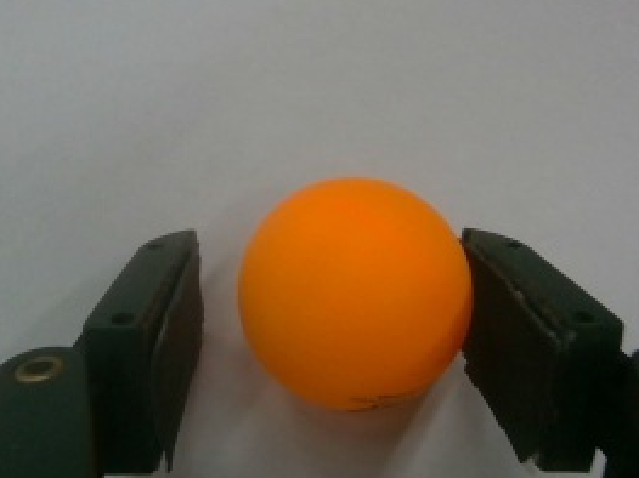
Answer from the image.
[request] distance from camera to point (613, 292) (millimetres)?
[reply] Point (613, 292) sits about 131 millimetres away.
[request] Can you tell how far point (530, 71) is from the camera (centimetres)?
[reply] The camera is 17.0 centimetres from point (530, 71).
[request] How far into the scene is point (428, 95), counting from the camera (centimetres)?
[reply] That's 15.6 centimetres.
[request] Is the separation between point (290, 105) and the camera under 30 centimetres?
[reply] yes
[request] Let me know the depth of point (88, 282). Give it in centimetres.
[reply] Looks like 10.8 centimetres.
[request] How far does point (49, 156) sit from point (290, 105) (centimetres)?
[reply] I'd say 6.3 centimetres.
